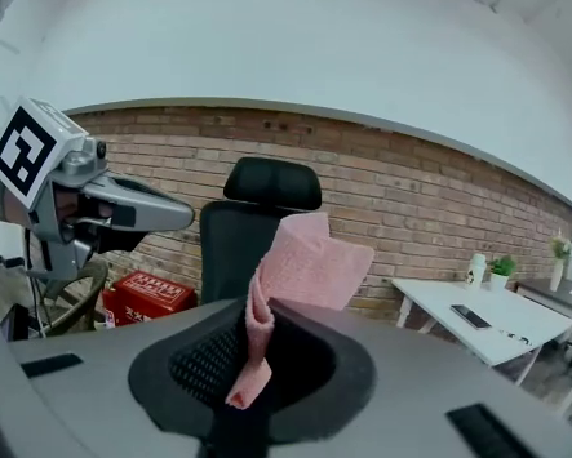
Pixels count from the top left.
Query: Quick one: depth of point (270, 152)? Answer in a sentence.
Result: Point (270, 152) is at a depth of 91.0 cm.
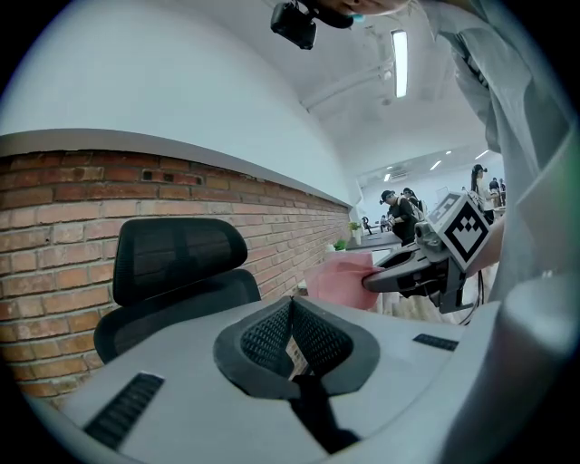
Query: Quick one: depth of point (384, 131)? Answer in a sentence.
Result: Point (384, 131) is at a depth of 239.6 cm.
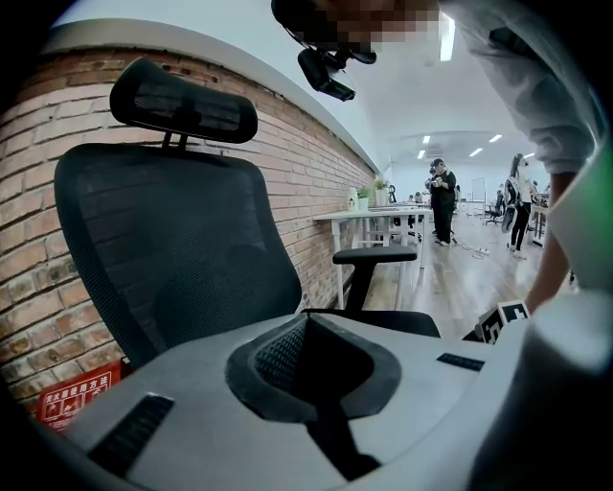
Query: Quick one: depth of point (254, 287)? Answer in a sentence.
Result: Point (254, 287) is at a depth of 35.2 cm.
